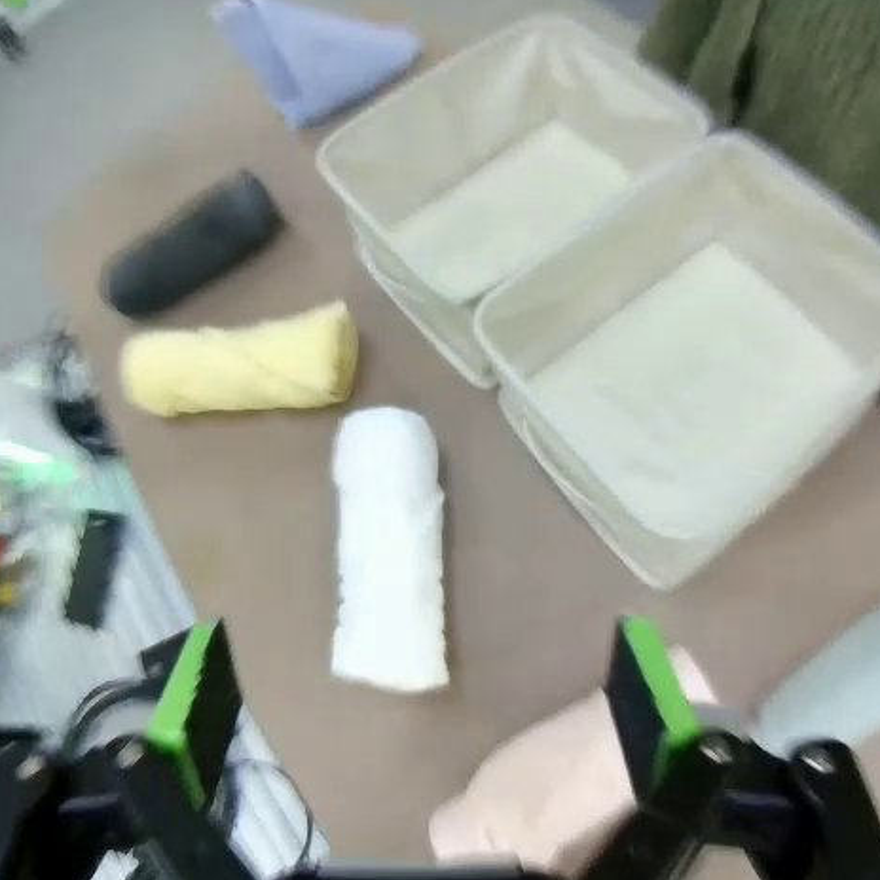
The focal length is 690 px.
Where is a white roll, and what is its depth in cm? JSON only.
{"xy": [389, 549], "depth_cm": 49.5}
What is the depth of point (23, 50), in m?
2.92
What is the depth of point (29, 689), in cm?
77.7
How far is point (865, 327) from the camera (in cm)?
46.4
